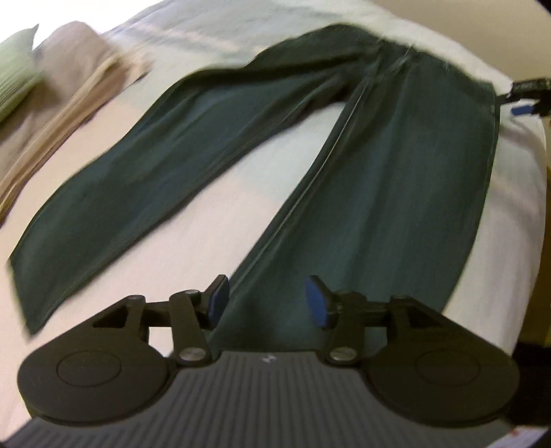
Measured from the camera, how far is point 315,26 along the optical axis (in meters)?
0.49

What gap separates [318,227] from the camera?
27.9cm

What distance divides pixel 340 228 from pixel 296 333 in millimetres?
121

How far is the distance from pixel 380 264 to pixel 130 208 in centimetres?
33.7

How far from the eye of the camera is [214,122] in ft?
1.19

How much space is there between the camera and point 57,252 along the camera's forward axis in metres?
0.30

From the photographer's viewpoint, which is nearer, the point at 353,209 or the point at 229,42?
the point at 353,209

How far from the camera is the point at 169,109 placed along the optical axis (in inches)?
14.79

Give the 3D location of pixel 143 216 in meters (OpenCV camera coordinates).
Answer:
(-0.183, -0.014, 0.321)

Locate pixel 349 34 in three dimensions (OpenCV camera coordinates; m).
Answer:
(0.168, -0.440, 0.443)

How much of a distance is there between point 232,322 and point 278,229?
0.366 ft

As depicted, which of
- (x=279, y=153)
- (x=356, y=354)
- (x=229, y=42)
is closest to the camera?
(x=356, y=354)

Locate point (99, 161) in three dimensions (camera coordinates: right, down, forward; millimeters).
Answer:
(-308, -115, 359)

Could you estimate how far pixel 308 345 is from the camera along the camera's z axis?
226 millimetres

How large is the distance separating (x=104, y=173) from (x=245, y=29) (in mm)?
506

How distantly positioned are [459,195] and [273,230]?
0.820 ft

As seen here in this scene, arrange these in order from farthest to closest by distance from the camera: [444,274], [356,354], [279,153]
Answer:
1. [279,153]
2. [444,274]
3. [356,354]

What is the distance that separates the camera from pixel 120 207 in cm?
32.9

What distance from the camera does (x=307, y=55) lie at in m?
0.41

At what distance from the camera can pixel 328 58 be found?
392 millimetres

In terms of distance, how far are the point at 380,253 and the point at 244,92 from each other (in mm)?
325

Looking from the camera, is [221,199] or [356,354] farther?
[221,199]
